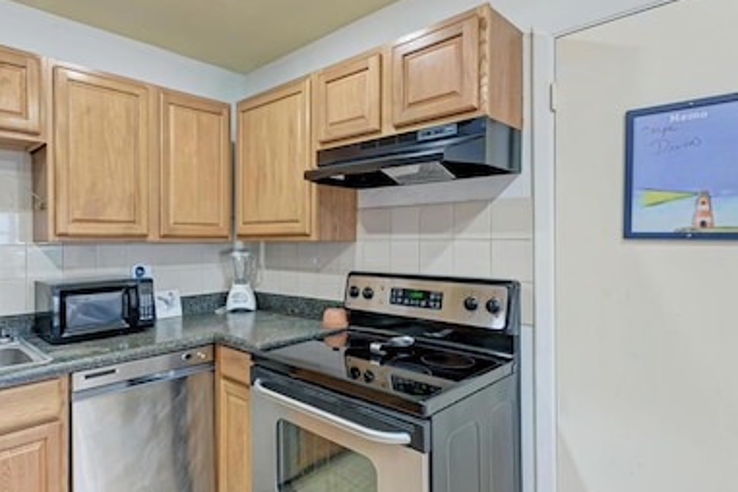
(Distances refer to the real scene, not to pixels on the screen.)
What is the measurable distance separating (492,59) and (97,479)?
7.07 ft

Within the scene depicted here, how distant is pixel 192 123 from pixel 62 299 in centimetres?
111

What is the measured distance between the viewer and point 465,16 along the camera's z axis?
167cm

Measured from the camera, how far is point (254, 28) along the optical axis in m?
2.31

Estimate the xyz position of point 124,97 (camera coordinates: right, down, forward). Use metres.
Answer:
(-1.19, -0.72, 2.01)

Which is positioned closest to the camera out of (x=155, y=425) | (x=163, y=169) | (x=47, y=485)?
(x=47, y=485)

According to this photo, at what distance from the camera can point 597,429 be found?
174 centimetres

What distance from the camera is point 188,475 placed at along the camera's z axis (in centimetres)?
196

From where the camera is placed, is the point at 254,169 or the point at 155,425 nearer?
the point at 155,425

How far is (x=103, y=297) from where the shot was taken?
1.96 meters

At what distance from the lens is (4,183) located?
185 cm

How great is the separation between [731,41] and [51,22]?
2673mm

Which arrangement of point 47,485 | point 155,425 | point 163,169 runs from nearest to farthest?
1. point 47,485
2. point 155,425
3. point 163,169

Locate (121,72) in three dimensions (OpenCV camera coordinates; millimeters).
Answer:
(-1378, -960, 2295)

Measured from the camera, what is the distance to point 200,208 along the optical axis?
2380 millimetres

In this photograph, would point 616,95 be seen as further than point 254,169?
No

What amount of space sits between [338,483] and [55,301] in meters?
1.37

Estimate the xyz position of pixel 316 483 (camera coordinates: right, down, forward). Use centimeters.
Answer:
(-21, 86, 166)

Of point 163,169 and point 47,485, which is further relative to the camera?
point 163,169

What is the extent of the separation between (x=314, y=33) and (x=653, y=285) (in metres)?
1.93

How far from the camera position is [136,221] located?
6.84 ft

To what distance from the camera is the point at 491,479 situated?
1633 millimetres

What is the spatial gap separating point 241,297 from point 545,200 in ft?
5.72
